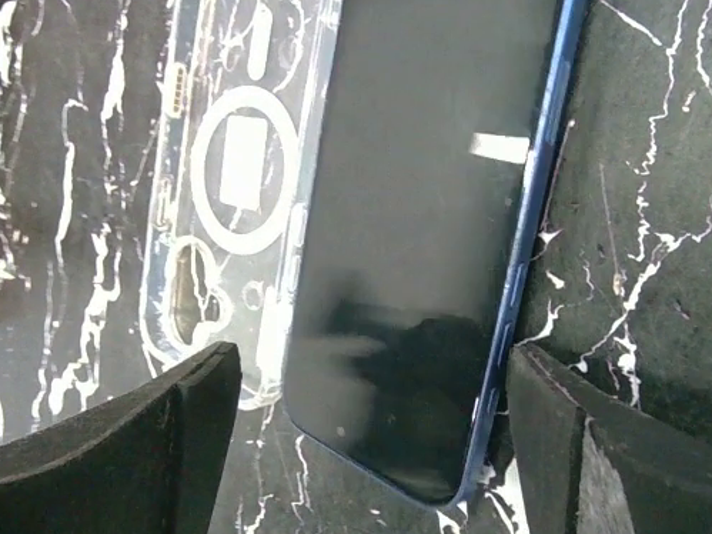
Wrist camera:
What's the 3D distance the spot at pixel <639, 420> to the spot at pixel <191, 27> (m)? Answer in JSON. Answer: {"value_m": 0.21}
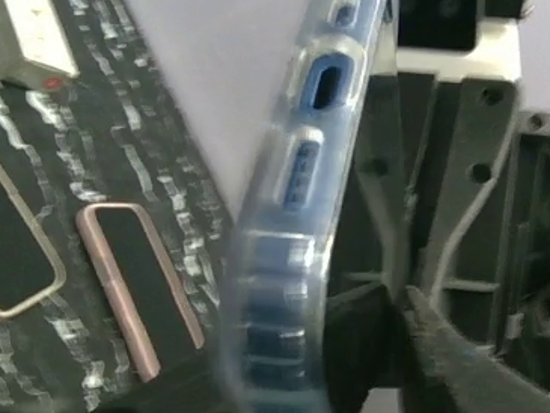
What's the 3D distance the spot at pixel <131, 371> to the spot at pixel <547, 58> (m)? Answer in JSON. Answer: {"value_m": 0.51}
